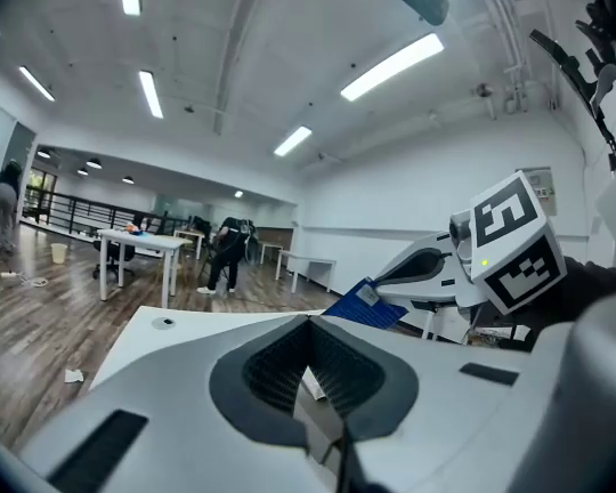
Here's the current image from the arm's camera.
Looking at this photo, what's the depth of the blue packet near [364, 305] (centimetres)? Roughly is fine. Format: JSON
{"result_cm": 20}
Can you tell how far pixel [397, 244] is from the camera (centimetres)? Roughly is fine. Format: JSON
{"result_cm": 264}
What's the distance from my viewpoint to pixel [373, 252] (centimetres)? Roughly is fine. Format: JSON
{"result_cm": 302}
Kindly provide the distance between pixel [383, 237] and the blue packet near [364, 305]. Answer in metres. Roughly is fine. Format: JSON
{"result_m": 2.96}
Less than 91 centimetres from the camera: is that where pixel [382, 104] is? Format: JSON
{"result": false}
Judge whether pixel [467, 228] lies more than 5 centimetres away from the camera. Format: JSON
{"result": true}
